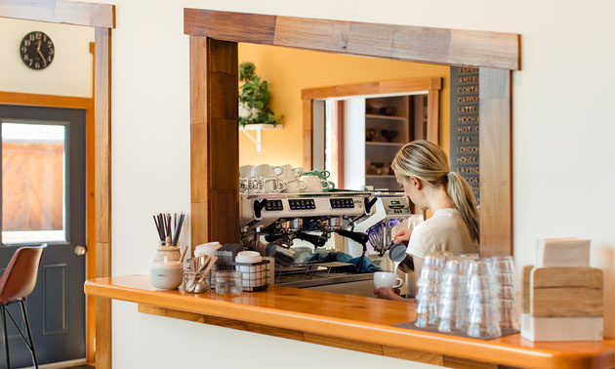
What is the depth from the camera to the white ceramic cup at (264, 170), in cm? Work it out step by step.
Edge pixels: (251, 170), (282, 170)
Actual size across the view ≈ 14.8 cm
Apparent size = 282 - 251 = 31 px
Focal length ≈ 750 px
Depth = focal length * actual size / apparent size = 750 * 14.8 / 31 = 358.1 cm
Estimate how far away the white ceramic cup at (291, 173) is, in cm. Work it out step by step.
Edge pixels: (276, 170), (303, 170)
Actual size across the view ≈ 12.7 cm
Apparent size = 303 - 276 = 27 px
Depth = focal length * actual size / apparent size = 750 * 12.7 / 27 = 352.8 cm
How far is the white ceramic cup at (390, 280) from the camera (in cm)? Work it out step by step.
Edge pixels: (372, 280), (403, 280)
Actual size across the view ≈ 12.9 cm
Apparent size = 403 - 372 = 31 px
Depth = focal length * actual size / apparent size = 750 * 12.9 / 31 = 312.1 cm
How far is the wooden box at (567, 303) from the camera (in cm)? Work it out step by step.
Edge pixels: (521, 303), (603, 303)
Actual size across the view ≈ 21.1 cm
Apparent size = 603 - 521 = 82 px
Depth = focal length * actual size / apparent size = 750 * 21.1 / 82 = 193.0 cm
